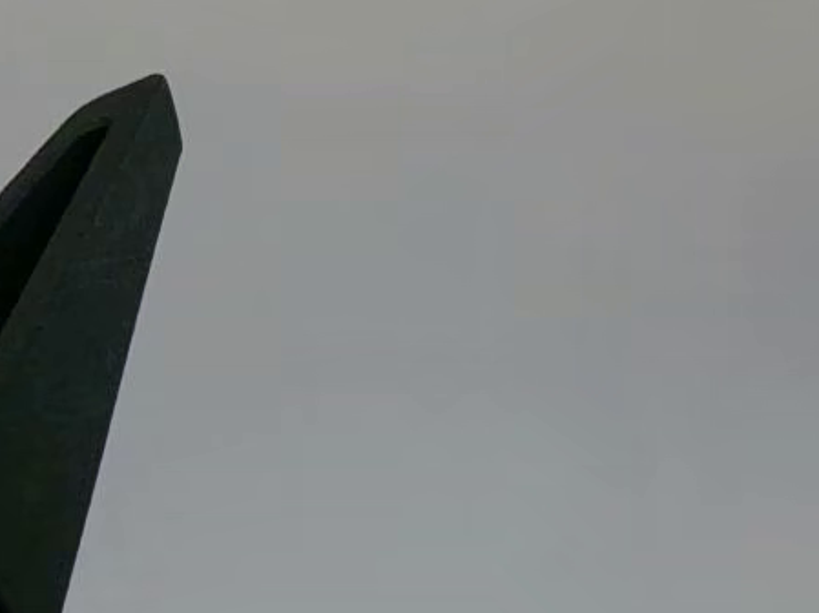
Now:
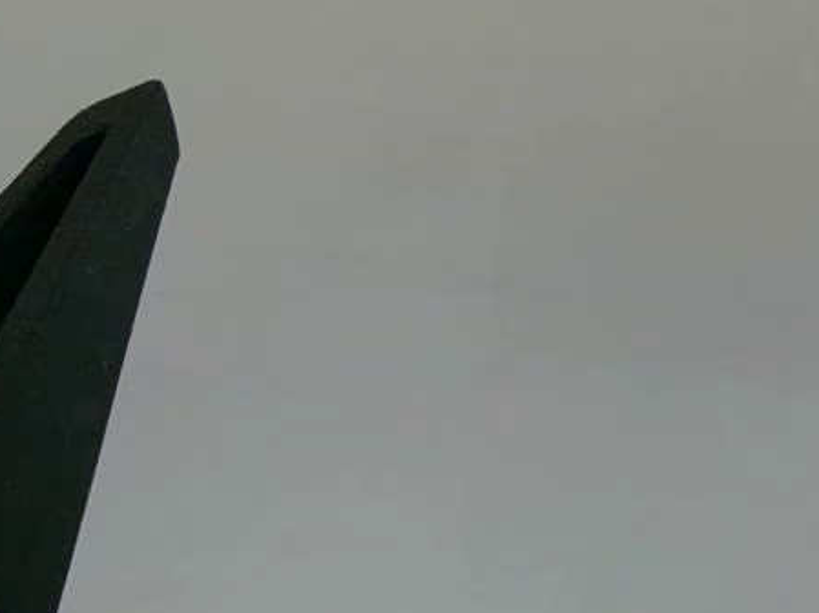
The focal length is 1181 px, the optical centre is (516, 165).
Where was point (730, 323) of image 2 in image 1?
[801, 328]
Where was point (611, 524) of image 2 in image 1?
[675, 511]
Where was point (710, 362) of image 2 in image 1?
[779, 364]
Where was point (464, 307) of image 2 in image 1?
[545, 295]
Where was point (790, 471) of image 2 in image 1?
out of view
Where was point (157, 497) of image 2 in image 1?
[251, 453]
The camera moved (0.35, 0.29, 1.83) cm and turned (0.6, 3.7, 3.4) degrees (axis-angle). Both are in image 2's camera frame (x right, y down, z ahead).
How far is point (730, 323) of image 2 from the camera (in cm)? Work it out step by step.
In image 1: (801, 328)
Lens distortion: small
Without the rotation = (801, 328) rotated by (-0.6, -3.7, -3.4) degrees = (731, 324)
Disparity in x = 731 - 730 = 1 px, too small to triangulate
Estimated depth ≈ 38.6 cm
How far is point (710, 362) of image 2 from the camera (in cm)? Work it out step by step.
In image 1: (779, 364)
Lens distortion: small
Without the rotation = (779, 364) rotated by (-0.6, -3.7, -3.4) degrees = (712, 361)
Disparity in x = 712 - 710 = 2 px, too small to triangulate
Estimated depth ≈ 37.5 cm
